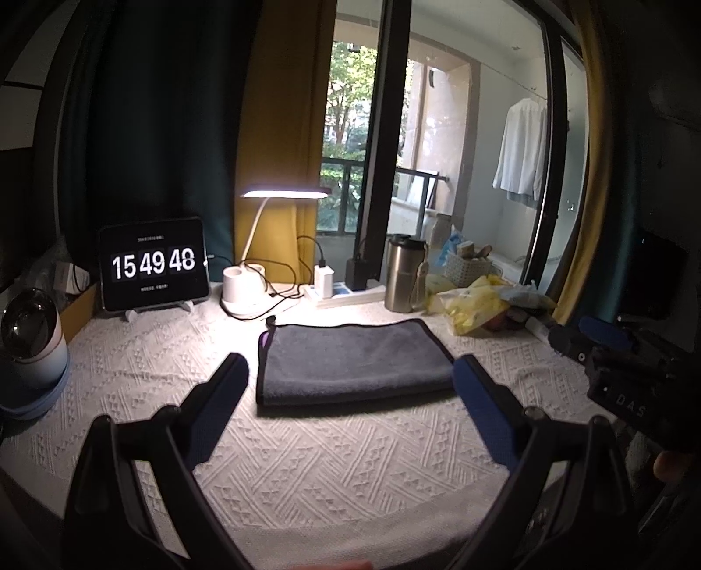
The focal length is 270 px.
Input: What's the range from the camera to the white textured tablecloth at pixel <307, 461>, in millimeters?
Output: 245 millimetres.
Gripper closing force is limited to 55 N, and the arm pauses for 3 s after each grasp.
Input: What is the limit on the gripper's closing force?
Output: The gripper's closing force is limited to 55 N.
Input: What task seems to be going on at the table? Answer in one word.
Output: Folding
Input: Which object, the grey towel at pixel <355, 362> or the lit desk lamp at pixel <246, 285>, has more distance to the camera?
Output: The lit desk lamp.
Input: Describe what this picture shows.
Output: A pair of dark gripper jaws faces a table by a window, with a gray cloth, a lit lamp, a screen showing the time, a metal tumbler and some plastic bags on it.
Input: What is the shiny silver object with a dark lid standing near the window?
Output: It is a metal tumbler.
